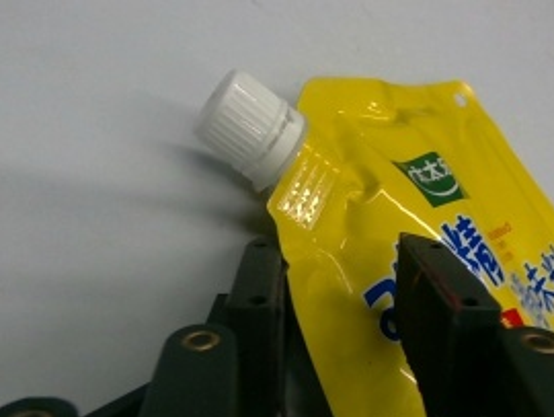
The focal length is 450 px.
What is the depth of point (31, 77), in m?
0.107
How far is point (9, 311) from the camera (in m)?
0.083
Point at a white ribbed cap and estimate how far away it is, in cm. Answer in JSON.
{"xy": [245, 128], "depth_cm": 8.9}
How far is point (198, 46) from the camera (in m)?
0.140
